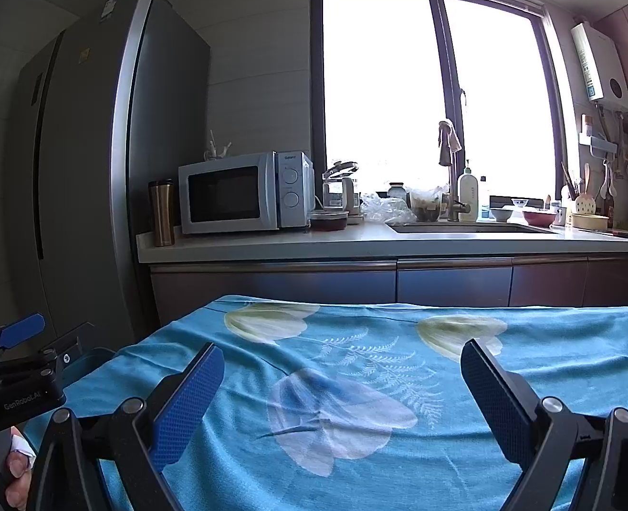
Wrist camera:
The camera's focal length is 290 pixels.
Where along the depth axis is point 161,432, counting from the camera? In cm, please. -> 6.2cm
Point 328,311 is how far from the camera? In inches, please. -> 18.4in
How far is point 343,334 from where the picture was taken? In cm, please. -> 40.6cm
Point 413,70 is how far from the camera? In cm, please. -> 121.0cm
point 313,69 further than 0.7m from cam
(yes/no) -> Yes
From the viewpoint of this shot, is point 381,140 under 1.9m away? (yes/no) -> Yes
